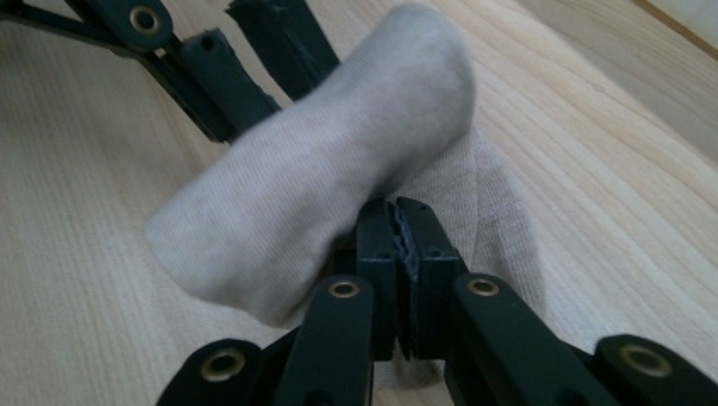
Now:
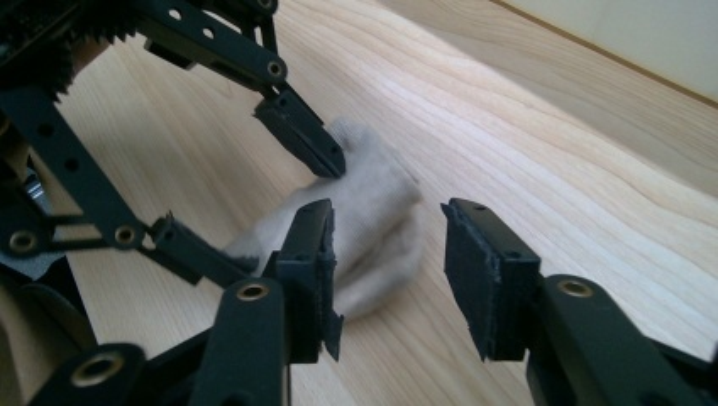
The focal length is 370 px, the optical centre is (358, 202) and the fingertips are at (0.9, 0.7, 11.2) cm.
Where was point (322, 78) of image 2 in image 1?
[343, 6]
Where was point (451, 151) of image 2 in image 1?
[494, 126]
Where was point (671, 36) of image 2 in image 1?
out of view
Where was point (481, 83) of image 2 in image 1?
[542, 50]
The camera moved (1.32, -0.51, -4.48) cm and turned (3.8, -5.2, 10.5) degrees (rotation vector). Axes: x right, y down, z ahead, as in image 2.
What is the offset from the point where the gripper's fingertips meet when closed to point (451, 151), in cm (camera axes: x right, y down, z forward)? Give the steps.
In image 1: (494, 126)
Lens distortion: small
Without the rotation = (494, 126) rotated by (-3.8, 5.2, -10.5) degrees = (517, 122)
Shift in x = 517 - 451 = 66 px
Pixels from centre = 517 - 358 = 159 px
Depth = (focal length × move right - pixels from centre × move ahead) / shift = (370 × 1.32 - 159 × (-4.48)) / 66 = (488.4 - (-712.32)) / 66 = 1200.72 / 66 = 18.2 cm
Right of the camera = (x - centre x) × depth / focal length = (451 - 358) × 18.2 / 370 = 4.6 cm
Down from the camera = (y - centre y) × depth / focal length = (151 - 202) × 18.2 / 370 = -2.5 cm
Offset = (right, down, depth) - fingertips = (4.6, -2.5, 18.2) - (0.9, 0.7, 11.2) = (3.7, -3.2, 7.0) cm
If I closed now, would that point be between the fingertips? no
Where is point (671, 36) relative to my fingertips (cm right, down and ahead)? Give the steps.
In image 1: out of view, so can't triangulate
Depth by eye ≈ 15.6 cm
Right of the camera = (x - centre x) × depth / focal length = (671 - 358) × 15.6 / 370 = 13.2 cm
Down from the camera = (y - centre y) × depth / focal length = (36 - 202) × 15.6 / 370 = -7.0 cm
Offset = (right, down, depth) - fingertips = (13.2, -7.0, 15.6) - (0.9, 0.7, 11.2) = (12.3, -7.7, 4.4) cm
If I closed now, would that point be between the fingertips? no
